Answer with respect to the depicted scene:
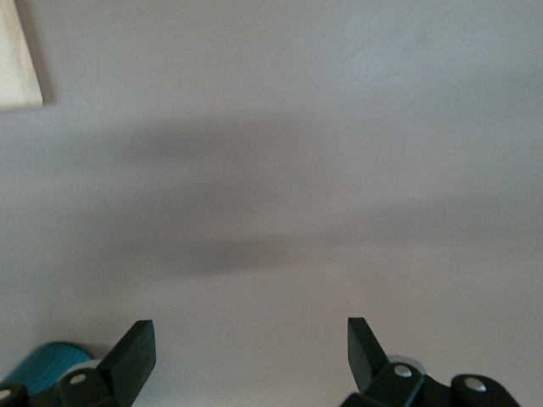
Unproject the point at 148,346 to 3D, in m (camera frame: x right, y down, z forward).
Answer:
(-0.055, 0.062, 0.143)

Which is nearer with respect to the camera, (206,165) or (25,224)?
(206,165)

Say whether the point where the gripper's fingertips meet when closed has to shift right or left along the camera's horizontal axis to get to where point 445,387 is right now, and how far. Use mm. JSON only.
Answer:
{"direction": "right", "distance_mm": 65}

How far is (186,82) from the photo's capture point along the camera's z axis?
0.792 feet

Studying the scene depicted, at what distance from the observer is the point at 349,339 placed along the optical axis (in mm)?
143

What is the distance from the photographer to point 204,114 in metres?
0.248

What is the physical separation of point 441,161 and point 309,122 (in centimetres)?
10.7

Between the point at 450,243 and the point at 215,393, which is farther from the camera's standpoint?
the point at 215,393

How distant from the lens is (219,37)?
0.758 ft

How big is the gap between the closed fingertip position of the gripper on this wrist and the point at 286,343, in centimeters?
16.6

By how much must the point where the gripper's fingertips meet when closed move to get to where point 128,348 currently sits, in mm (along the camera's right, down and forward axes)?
(-44, -5, -40)

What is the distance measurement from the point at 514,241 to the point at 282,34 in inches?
9.83

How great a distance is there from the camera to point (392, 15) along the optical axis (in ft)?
0.731

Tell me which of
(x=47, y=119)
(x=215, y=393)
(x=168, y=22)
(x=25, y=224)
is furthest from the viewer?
(x=215, y=393)

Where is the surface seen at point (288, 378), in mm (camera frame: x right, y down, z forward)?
(14, 172, 324)

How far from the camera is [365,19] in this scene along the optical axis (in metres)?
0.224

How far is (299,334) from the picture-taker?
307 millimetres

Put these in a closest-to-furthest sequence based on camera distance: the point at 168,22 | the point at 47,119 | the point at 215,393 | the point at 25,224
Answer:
the point at 168,22 < the point at 47,119 < the point at 25,224 < the point at 215,393

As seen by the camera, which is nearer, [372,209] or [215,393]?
[372,209]

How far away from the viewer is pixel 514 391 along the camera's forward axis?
0.317 meters

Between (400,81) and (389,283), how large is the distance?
16.7cm

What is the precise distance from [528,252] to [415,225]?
0.100 meters

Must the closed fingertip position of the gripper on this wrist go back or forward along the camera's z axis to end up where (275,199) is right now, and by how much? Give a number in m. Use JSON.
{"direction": "forward", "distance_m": 0.104}

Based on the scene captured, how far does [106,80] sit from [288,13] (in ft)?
0.464

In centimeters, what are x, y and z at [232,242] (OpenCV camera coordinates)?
(-3.5, 3.3, 28.1)

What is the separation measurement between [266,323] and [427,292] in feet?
0.482

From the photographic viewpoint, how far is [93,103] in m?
0.249
